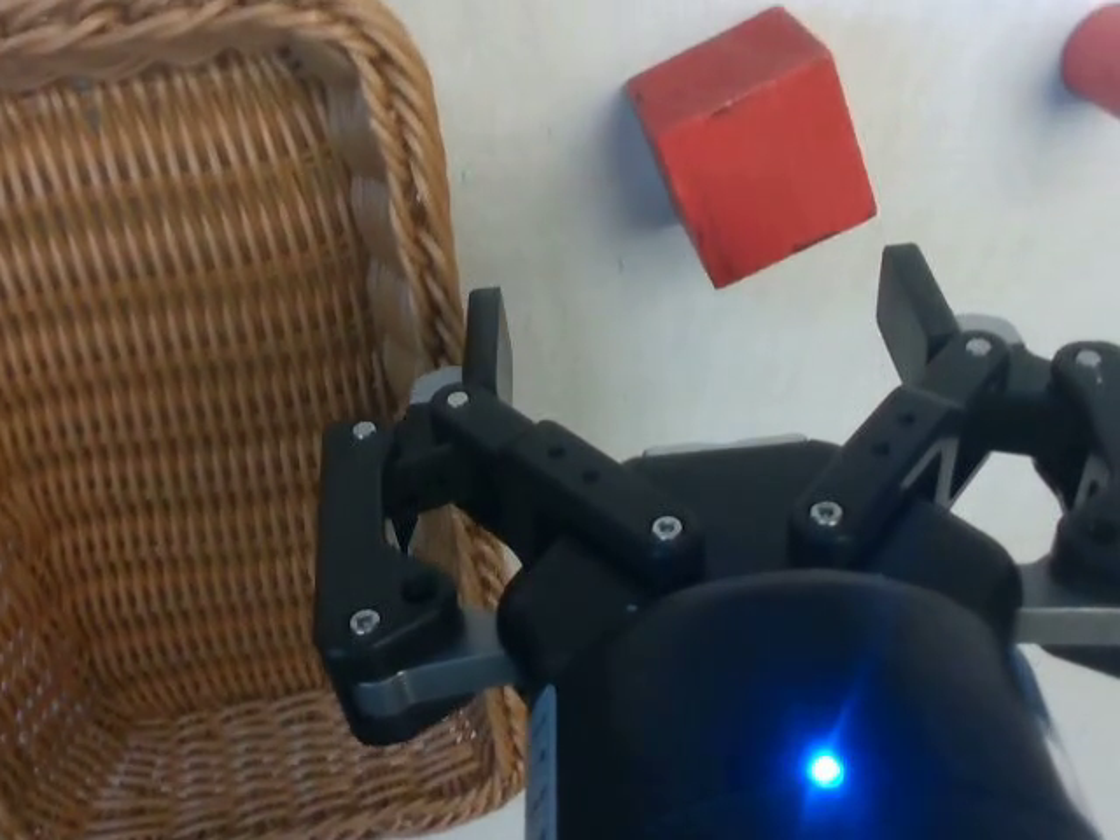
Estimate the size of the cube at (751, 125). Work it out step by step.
Actual span ≈ 6.5 cm
Edge pixels: (711, 40), (808, 248)
Span in pixels = √((808 - 711)² + (248 - 40)²) = 230 px
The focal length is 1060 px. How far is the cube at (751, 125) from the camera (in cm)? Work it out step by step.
Depth = focal length × actual span / span in pixels = 1060 × 6.5 / 230 = 30.0 cm
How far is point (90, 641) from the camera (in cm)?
39.2
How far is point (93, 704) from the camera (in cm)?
40.2
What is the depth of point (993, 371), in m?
0.172
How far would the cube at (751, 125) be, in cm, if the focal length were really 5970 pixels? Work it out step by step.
Depth = focal length × actual span / span in pixels = 5970 × 6.5 / 230 = 168.7 cm
